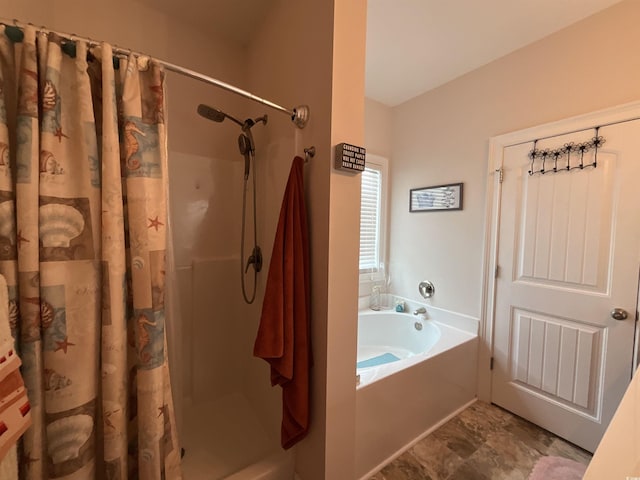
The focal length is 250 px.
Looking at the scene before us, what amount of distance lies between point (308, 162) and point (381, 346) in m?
2.10

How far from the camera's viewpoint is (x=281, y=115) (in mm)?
1374

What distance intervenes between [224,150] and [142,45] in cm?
72

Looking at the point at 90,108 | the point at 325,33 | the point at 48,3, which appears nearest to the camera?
the point at 90,108

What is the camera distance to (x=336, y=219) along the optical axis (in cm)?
108

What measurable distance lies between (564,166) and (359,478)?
2.32 meters

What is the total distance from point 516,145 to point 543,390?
5.81 ft

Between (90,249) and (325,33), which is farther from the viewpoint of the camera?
(325,33)

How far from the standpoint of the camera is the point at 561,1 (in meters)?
1.47

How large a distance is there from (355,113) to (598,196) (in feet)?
5.39

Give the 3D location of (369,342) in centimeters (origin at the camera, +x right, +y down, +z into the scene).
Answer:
(50, 103, 252)

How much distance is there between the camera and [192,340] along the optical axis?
5.69 feet

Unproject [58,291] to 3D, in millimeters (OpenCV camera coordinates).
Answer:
(-804, 158, 774)

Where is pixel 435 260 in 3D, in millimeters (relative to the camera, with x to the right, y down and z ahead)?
(1104, 196, 2406)

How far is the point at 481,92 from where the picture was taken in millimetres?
2078

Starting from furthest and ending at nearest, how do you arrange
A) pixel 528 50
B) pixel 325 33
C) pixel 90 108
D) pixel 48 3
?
pixel 528 50 > pixel 48 3 > pixel 325 33 > pixel 90 108

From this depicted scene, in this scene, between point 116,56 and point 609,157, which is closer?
point 116,56

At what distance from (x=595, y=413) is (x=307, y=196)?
2214 mm

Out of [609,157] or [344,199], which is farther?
[609,157]

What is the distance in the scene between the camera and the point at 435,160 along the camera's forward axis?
2.41 metres

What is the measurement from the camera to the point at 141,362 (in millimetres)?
869

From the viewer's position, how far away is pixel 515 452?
158cm

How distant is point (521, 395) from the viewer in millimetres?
1861
